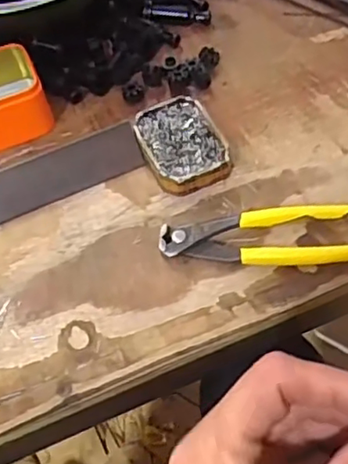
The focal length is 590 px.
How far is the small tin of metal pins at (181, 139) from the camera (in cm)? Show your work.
Endpoints: (162, 101), (200, 188)
Actual span: about 7.7 cm
Apparent span = sqrt((200 - 162)^2 + (188 - 101)^2) = 95 px
Depth = focal length * actual span / apparent span = 590 * 7.7 / 95 = 47.8 cm
